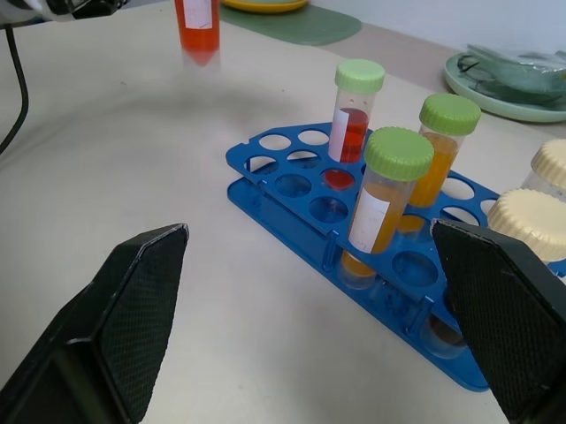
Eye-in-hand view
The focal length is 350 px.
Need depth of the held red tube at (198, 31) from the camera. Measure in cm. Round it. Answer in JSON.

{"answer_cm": 24}

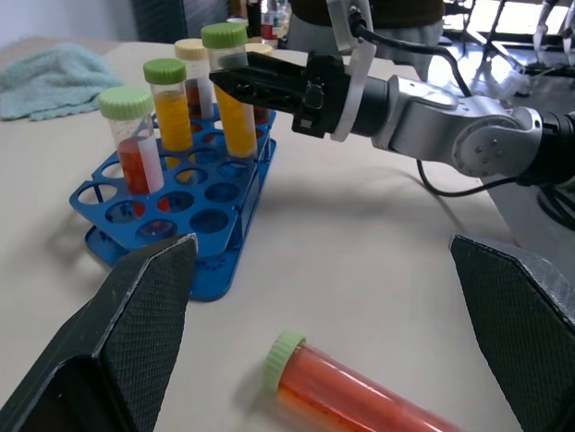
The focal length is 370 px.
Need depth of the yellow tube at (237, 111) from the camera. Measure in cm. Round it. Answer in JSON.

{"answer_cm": 30}

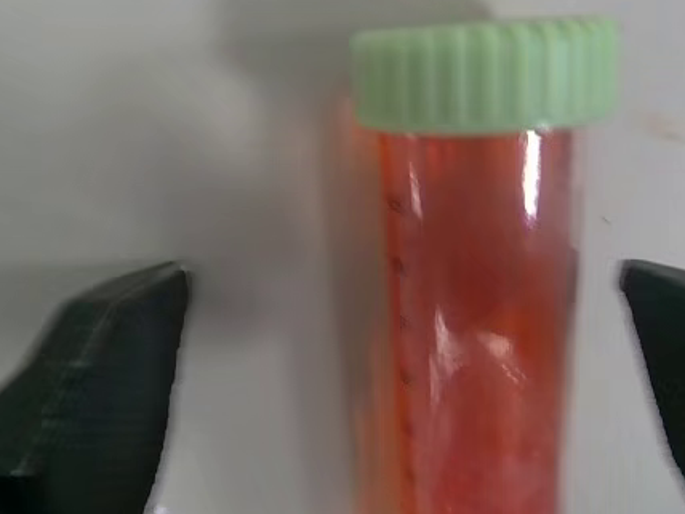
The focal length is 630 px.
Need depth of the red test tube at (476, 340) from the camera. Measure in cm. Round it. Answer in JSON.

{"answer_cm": 9}

